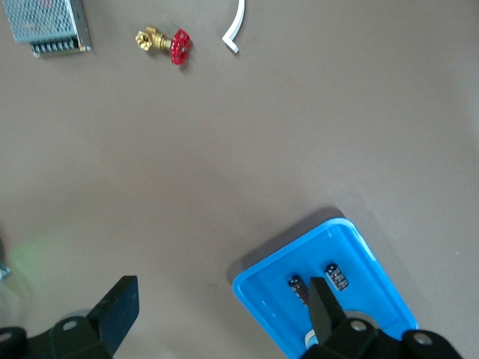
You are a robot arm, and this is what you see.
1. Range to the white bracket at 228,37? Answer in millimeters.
447 mm.
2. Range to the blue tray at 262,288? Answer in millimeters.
597 mm.
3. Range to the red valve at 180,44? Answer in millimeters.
436 mm.
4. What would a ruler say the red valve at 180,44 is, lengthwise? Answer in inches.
2.0 in.
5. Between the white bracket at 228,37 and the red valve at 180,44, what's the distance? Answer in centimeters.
7.4 cm.
